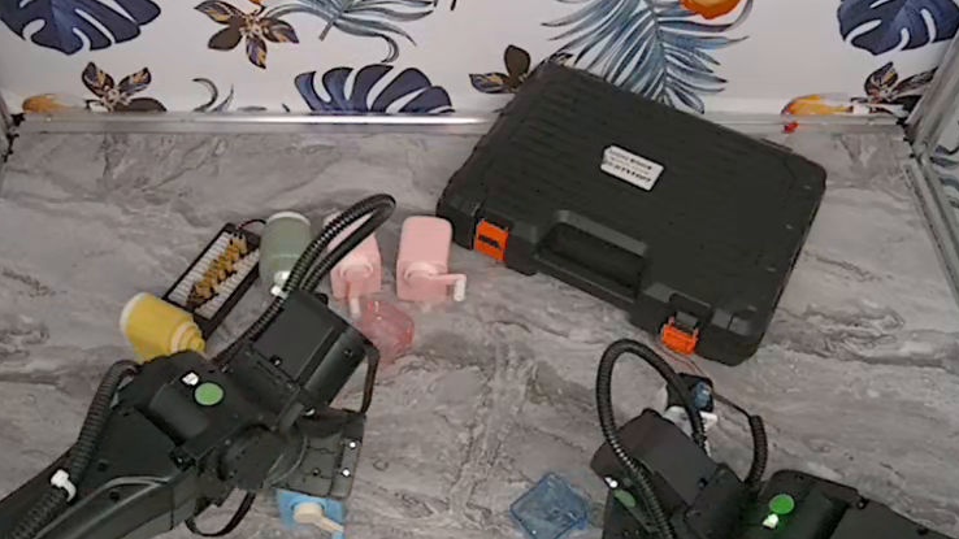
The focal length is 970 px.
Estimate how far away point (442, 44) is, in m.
1.196
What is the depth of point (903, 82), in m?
1.254
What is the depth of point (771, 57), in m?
1.214
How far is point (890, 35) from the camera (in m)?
1.185
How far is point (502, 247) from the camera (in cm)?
106.2
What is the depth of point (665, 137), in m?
1.145
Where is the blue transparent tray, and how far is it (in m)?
(547, 508), 0.922 m
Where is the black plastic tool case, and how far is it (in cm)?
(728, 226), 104.9 cm
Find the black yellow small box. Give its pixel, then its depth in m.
(213, 270), 1.080 m
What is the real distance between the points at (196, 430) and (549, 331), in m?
0.581
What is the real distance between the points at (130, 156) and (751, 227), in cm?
74.1
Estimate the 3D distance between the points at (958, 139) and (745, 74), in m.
0.274
